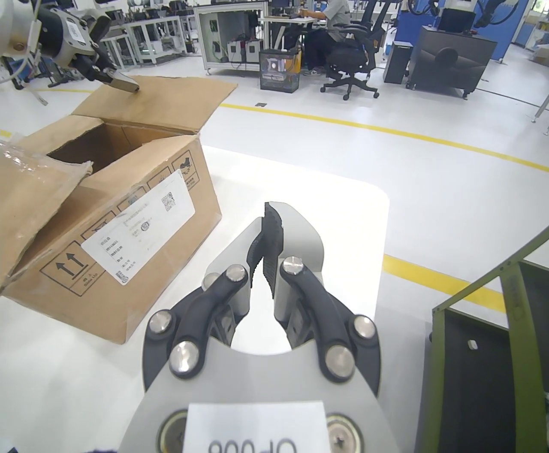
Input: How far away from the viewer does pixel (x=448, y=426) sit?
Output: 19 inches
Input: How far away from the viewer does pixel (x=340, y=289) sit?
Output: 11 inches
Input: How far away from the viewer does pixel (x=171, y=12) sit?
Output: 148 inches
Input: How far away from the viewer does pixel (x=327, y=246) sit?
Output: 13 inches
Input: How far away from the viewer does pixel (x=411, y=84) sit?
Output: 94 inches
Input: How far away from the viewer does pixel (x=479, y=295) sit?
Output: 33 inches
